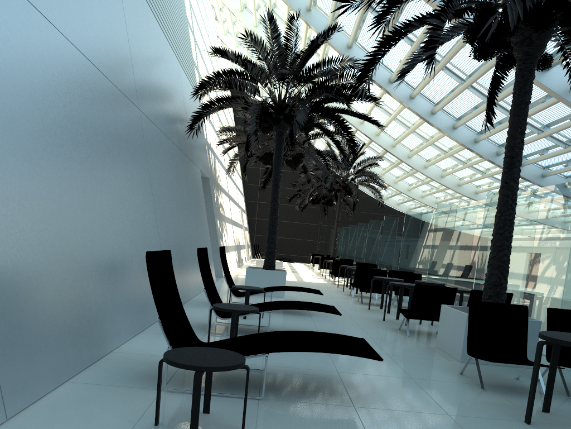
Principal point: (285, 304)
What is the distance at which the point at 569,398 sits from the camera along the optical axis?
202 inches

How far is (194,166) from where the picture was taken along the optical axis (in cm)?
1298

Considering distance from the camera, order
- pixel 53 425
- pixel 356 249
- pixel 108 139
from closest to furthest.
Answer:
pixel 53 425 → pixel 108 139 → pixel 356 249

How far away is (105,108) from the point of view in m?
6.02

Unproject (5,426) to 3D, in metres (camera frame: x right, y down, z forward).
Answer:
(-1.78, 0.77, 3.10)

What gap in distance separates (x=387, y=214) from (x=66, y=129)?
33.9m

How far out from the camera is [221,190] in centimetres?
1924

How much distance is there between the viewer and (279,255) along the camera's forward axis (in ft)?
121

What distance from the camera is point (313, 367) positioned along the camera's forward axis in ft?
17.7

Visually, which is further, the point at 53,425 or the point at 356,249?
the point at 356,249

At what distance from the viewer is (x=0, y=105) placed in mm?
3595

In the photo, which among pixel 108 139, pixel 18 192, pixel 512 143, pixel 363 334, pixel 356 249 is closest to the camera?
pixel 18 192

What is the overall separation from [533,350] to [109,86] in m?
6.53

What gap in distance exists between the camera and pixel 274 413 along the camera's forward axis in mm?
3822

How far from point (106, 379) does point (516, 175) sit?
579cm

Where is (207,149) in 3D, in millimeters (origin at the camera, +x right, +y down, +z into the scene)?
(-2628, -5233, 16425)

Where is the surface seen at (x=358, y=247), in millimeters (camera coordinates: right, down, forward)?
(3466, -2756, 23158)

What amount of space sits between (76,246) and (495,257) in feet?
17.5

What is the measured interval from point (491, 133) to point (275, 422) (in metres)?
16.2

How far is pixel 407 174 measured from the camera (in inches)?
1064

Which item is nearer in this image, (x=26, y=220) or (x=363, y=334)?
(x=26, y=220)

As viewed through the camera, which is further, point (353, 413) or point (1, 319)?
point (353, 413)

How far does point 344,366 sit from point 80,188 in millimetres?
3401
